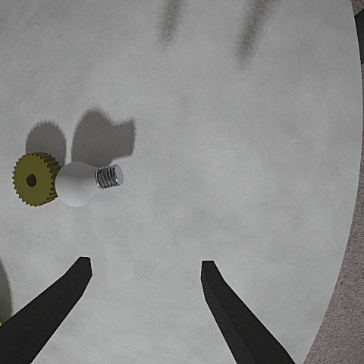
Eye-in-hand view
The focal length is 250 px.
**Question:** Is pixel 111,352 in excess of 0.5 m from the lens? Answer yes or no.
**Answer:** No

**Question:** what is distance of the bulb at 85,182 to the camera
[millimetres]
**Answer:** Somewhere near 176 mm.

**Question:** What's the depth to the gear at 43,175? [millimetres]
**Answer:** 190 mm, roughly.

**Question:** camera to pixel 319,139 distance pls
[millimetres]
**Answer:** Maybe 188 mm.

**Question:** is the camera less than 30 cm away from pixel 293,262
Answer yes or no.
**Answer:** Yes

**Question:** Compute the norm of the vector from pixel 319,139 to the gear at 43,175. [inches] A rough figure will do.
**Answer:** I'd say 9 in.

